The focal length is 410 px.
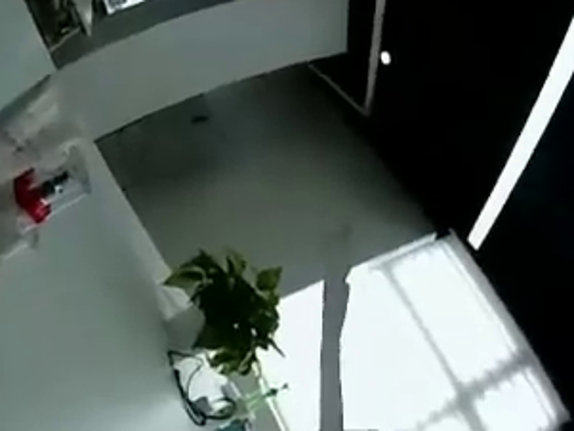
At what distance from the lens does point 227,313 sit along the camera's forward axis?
108.6cm

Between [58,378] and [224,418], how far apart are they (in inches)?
30.06

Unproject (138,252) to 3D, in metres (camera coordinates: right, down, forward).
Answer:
(-0.468, 0.099, 1.210)

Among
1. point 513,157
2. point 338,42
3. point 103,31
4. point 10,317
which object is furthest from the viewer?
point 338,42

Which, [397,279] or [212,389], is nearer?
[212,389]

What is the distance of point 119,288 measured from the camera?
32.32 inches

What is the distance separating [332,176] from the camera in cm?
321.8

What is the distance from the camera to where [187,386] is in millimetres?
946

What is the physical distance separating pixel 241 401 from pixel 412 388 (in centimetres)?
153.5

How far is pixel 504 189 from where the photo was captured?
2.06m

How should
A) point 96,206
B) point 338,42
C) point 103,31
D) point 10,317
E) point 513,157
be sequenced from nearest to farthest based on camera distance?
point 10,317
point 96,206
point 513,157
point 103,31
point 338,42

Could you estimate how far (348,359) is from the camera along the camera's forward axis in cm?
242.7

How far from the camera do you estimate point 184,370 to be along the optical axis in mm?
1016

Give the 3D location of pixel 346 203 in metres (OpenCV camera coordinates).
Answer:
(0.448, -0.099, 3.078)

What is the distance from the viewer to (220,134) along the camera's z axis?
11.399 feet

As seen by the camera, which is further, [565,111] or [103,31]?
[103,31]

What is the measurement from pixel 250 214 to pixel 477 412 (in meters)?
2.14

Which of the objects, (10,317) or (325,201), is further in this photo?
(325,201)

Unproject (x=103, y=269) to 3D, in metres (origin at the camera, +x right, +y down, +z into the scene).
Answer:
(-0.377, 0.094, 0.766)

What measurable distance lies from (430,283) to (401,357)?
23.79 inches

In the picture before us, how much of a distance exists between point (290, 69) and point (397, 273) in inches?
95.28

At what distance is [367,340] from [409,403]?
1.633 feet

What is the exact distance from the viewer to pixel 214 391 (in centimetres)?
120.3
